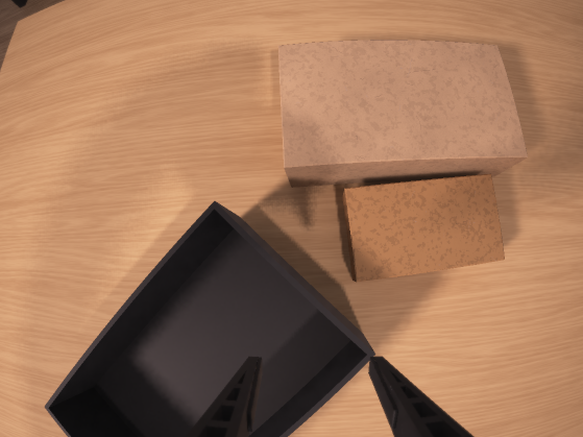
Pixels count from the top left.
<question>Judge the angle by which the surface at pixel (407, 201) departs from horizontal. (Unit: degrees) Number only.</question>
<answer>0</answer>
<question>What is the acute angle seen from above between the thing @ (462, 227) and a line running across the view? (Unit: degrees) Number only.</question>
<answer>6</answer>
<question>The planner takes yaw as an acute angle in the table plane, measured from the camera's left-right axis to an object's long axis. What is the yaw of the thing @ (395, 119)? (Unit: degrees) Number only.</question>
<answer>3</answer>
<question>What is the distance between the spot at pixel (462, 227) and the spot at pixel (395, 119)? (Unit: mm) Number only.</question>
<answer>87</answer>
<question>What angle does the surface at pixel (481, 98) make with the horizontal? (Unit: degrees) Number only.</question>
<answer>0</answer>
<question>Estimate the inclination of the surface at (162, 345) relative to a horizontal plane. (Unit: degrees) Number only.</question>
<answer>0</answer>
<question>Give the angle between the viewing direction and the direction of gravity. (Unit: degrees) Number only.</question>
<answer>10</answer>
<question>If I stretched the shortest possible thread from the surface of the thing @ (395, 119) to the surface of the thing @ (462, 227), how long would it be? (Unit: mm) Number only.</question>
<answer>5</answer>
